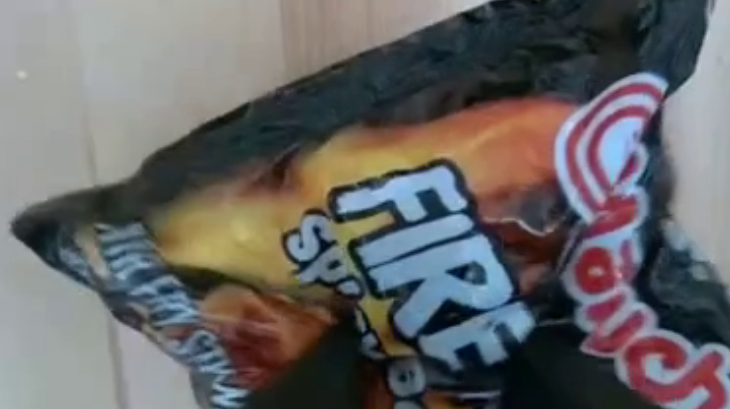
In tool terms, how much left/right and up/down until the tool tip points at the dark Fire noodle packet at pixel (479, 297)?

Go 0.005 m to the right and 0.016 m up.

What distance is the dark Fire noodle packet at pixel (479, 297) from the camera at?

Roughly 0.094 m from the viewpoint.

